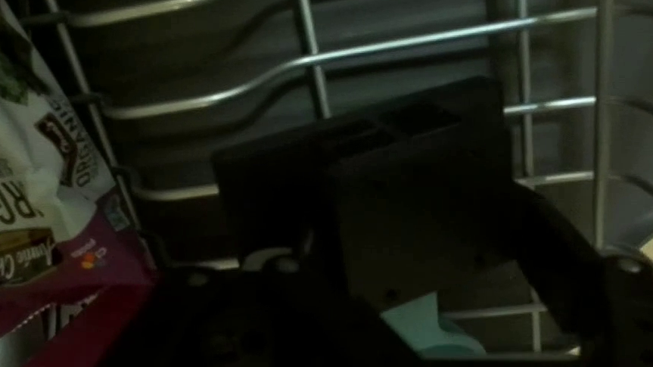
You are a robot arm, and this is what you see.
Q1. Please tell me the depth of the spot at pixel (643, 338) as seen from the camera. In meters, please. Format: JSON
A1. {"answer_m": 0.093}

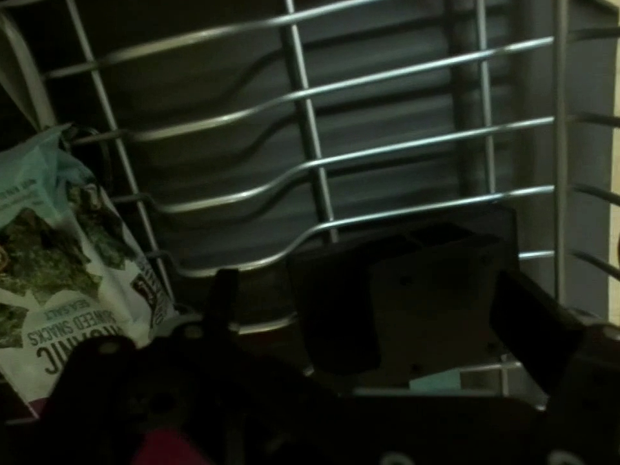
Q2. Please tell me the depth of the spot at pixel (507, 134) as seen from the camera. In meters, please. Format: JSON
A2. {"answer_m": 0.226}

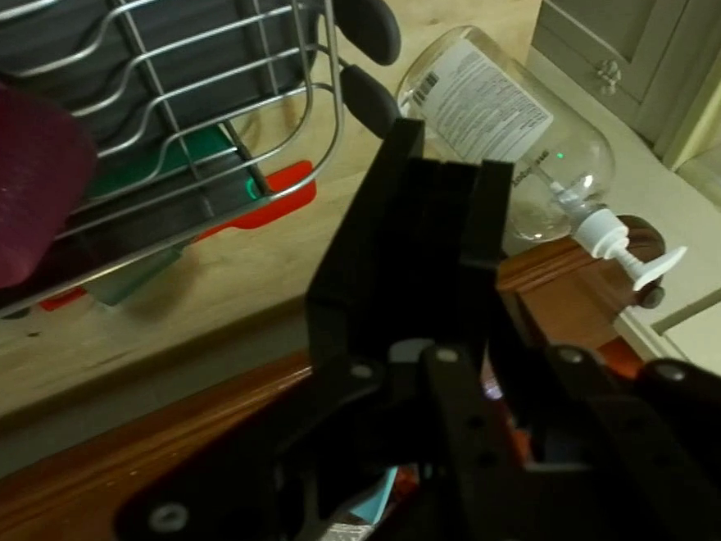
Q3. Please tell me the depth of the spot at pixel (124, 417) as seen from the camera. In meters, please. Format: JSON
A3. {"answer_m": 0.708}

